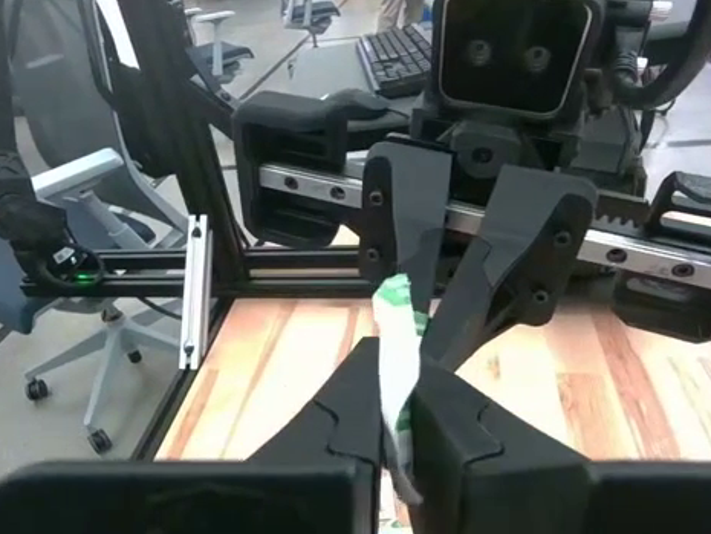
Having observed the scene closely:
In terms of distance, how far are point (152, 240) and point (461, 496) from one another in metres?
1.409

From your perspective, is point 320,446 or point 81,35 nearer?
point 320,446

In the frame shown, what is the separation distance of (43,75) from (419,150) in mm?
1425

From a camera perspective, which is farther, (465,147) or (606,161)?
(606,161)

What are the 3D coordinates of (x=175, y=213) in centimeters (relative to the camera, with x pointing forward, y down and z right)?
(135.2, -14.7, -49.8)

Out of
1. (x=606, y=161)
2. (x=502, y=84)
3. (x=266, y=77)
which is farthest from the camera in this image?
(x=266, y=77)

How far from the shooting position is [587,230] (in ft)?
0.500

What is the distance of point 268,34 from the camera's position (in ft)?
12.252

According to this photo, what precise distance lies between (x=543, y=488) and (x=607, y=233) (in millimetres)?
147

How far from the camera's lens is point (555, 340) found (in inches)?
17.66

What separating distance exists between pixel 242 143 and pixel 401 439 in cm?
14.2

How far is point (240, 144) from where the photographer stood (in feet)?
0.623

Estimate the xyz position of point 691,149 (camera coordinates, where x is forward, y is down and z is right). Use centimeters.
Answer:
(255.7, -59.6, 170.1)

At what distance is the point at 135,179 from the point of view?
4.071 ft

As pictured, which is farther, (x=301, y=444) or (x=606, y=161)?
(x=606, y=161)

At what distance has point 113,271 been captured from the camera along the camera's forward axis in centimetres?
60.6

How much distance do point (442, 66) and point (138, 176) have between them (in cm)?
126.0

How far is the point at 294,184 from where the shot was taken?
7.83 inches

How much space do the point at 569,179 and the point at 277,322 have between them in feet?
1.307

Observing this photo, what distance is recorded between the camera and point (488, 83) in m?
0.165

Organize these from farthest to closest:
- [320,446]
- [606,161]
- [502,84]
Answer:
[606,161] → [502,84] → [320,446]

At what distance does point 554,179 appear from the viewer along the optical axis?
15.0cm

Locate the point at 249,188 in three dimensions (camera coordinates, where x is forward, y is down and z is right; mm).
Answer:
(201, -32, -43)
